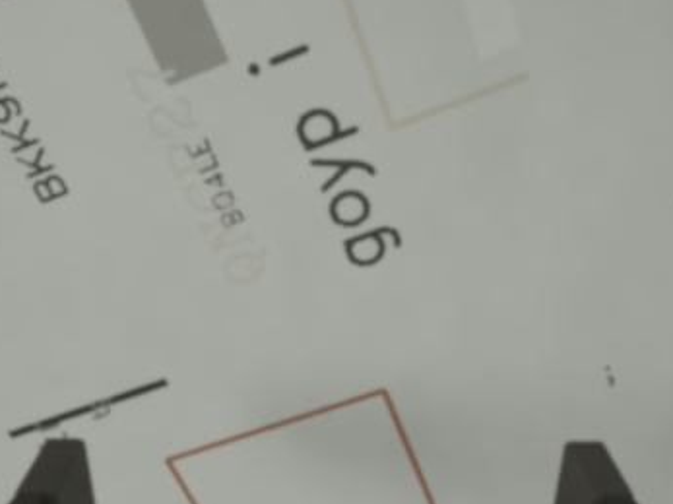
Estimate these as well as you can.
What is the depth value of the surface at x=462, y=433?
Options: 15.8 centimetres | 30.6 centimetres
15.8 centimetres

the depth at the surface at x=235, y=491?
Options: 8.4 centimetres | 2.2 centimetres | 4.2 centimetres | 16.4 centimetres
16.4 centimetres

What's the distance from my viewpoint to the surface at x=113, y=278?
Options: 29.5 centimetres | 14.3 centimetres | 6.9 centimetres | 3.4 centimetres
14.3 centimetres

So is the surface at x=80, y=208 further from the camera than 20 centimetres, would you say?
Options: No | Yes
No

how far away is the surface at x=235, y=491 from the surface at x=80, y=208
Options: 7.5 centimetres | 5.0 centimetres
7.5 centimetres

Give the depth of the surface at x=390, y=221 relative to the camera.
Options: 13.9 centimetres | 3.9 centimetres | 26.3 centimetres | 7.3 centimetres
13.9 centimetres

